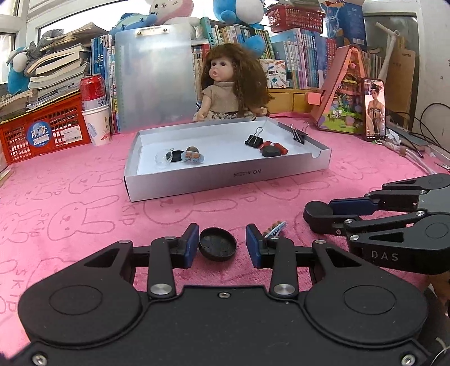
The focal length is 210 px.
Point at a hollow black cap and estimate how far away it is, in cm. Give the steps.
Location: (217, 244)
Opposite edges: (215, 261), (220, 228)
Span in pixels = √((220 − 215)² + (261 − 228)²) = 33 px
Actual span ≈ 2.8 cm
Distance from the camera = focal length × actual span ÷ span in pixels = 210 × 2.8 ÷ 33 = 17.8 cm
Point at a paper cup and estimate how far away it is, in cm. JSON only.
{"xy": [94, 112], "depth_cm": 42.8}
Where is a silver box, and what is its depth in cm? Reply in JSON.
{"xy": [225, 177], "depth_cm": 26.4}
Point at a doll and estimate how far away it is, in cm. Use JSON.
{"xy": [230, 84], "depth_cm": 49.6}
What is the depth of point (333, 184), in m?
0.28
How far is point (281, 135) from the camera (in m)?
0.43
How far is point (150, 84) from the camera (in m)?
0.53
